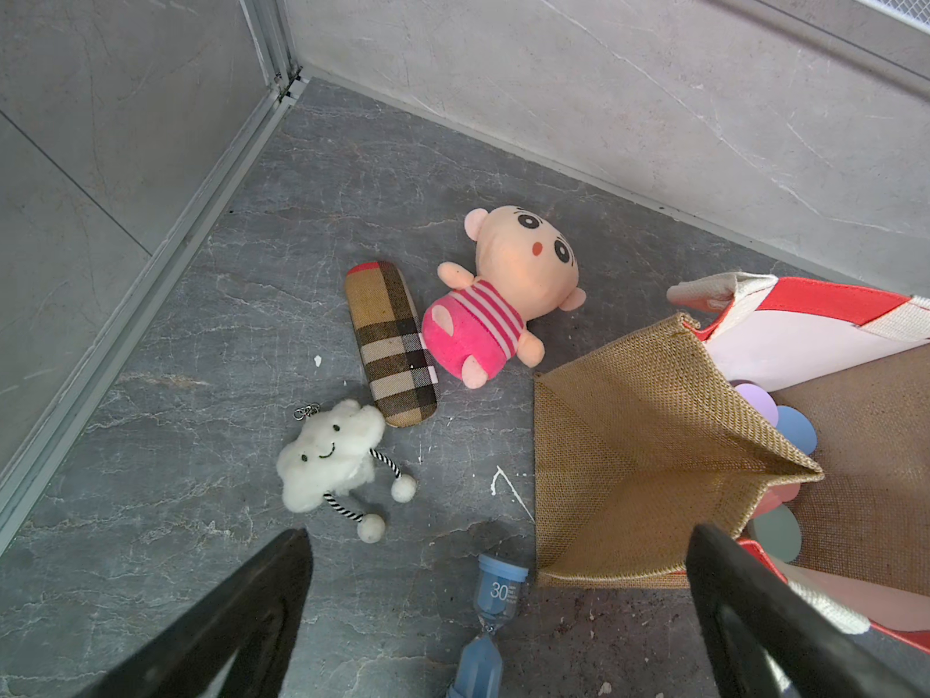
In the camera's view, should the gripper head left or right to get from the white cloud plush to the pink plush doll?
right
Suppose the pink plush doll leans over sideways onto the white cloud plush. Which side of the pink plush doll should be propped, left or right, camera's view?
left
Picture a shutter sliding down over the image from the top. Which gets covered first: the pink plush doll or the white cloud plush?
the pink plush doll
